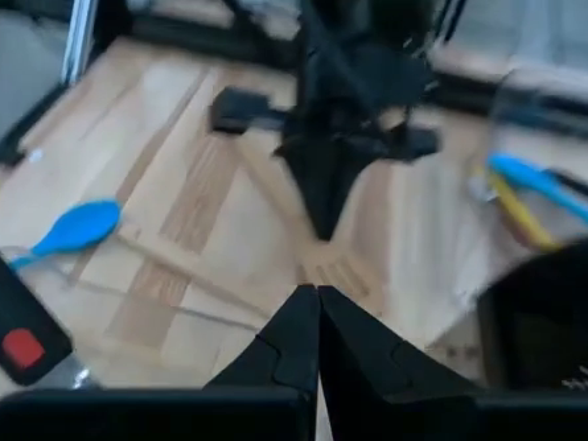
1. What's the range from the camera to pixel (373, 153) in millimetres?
Its depth is about 324 mm.
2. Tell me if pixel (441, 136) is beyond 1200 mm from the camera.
no
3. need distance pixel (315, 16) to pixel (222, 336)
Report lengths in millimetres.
241 mm or so.
